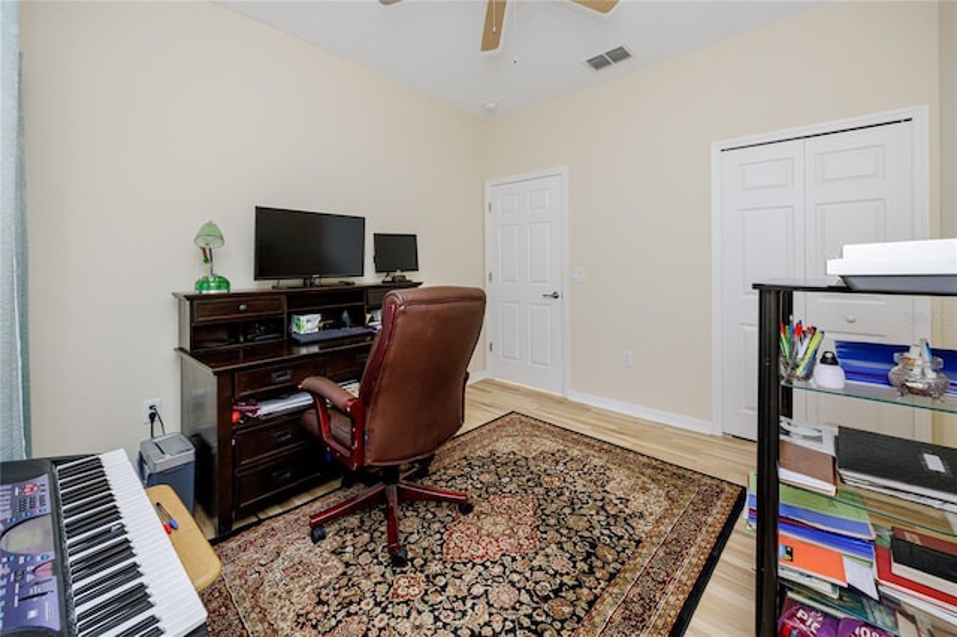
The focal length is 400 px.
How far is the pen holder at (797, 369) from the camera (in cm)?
122.4
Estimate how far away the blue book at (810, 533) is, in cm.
121.8
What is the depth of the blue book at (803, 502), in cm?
126.0
